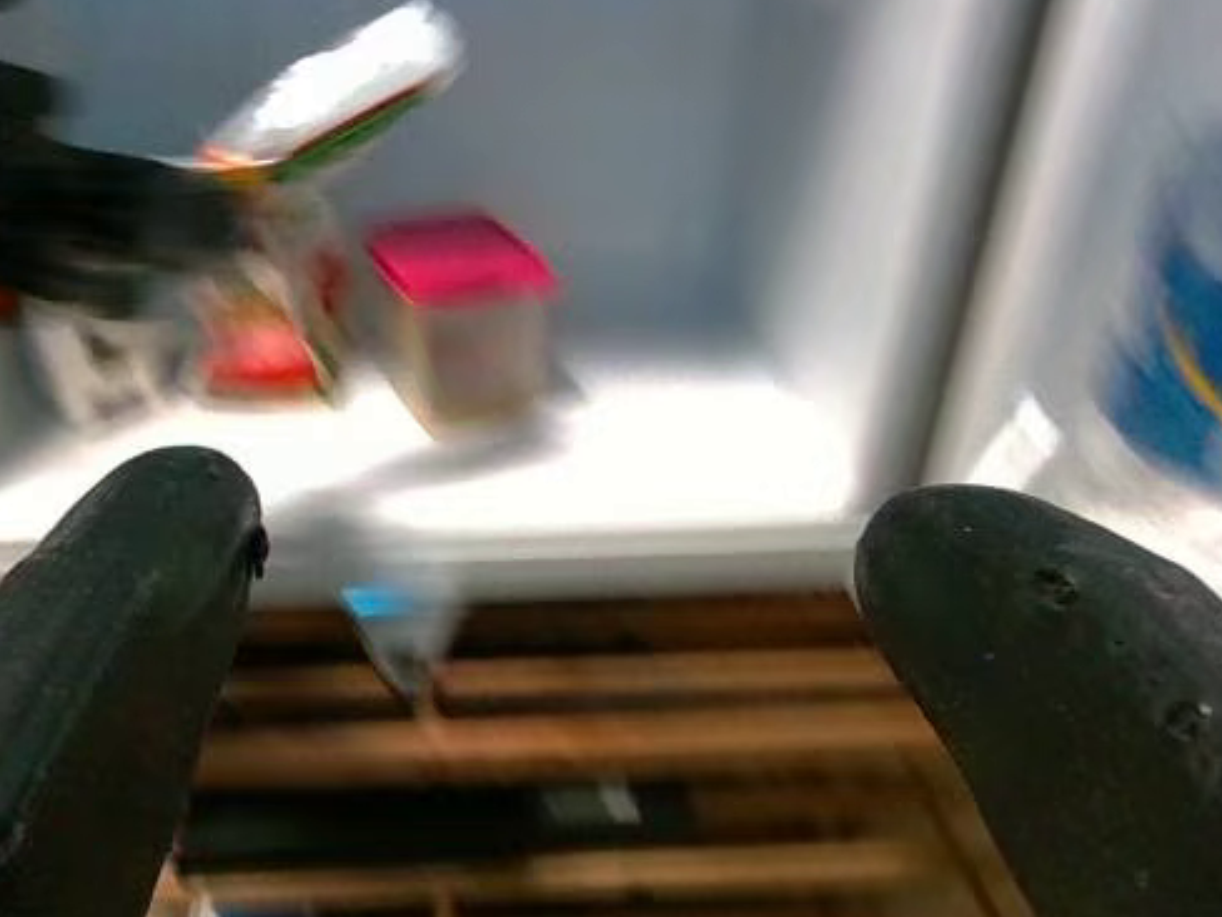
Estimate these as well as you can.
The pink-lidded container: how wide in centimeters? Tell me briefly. It measures about 7.3 centimeters.
